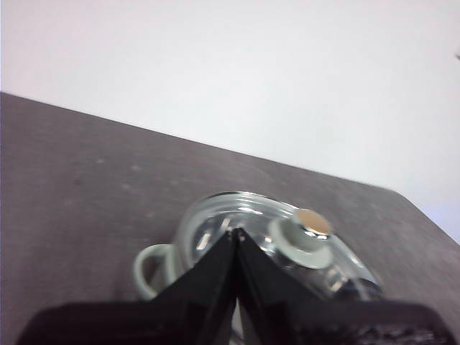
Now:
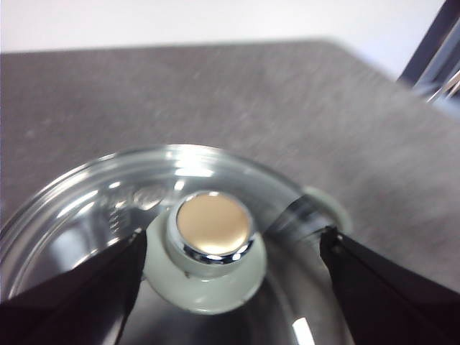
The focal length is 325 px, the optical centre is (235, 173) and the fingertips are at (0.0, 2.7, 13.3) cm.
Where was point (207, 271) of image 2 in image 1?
[305, 242]
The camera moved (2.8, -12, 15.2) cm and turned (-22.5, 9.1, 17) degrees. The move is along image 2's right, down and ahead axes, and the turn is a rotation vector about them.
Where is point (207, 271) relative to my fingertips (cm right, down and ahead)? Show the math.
Match in image 1: (305, 242)
Lens distortion: small
Corrected for the turn = (305, 242) rotated by (22.5, -9.1, -17) degrees = (250, 99)
Shift in y = 99 - 271 = -172 px
Pixels from centre = 99 - 173 = -74 px
Depth = (focal length * move down - pixels from centre * move ahead) / shift = (325 * (-12) - (-74) * 15.2) / (-172) = (-3900 - (-1124.8)) / (-172) = -2775.2 / (-172) = 16.1 cm
Right of the camera = (x - centre x) * depth / focal length = (207 - 235) * 16.1 / 325 = -1.4 cm
Down from the camera = (y - centre y) * depth / focal length = (271 - 173) * 16.1 / 325 = 4.9 cm
Offset = (right, down, depth) - fingertips = (-1.4, 4.9, 16.1) - (0.0, 2.7, 13.3) = (-1.4, 2.2, 2.8) cm
Between the fingers? no
